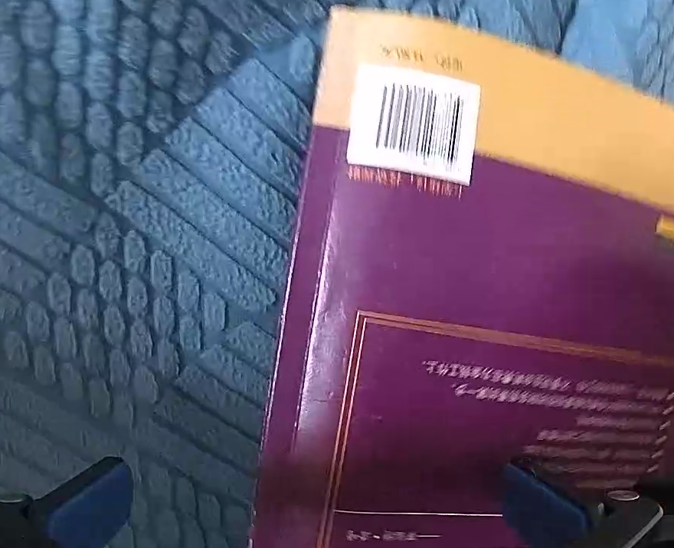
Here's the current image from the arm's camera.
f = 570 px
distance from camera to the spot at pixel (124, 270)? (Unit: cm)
About 15.1 cm.

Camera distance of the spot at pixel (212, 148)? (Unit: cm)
About 14.4 cm.

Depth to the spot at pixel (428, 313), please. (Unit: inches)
About 5.6 in.

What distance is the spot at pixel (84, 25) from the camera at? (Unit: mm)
About 111 mm.

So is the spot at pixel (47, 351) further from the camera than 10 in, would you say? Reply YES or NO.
NO.

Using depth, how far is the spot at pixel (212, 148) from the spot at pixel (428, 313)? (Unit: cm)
About 7.0 cm.

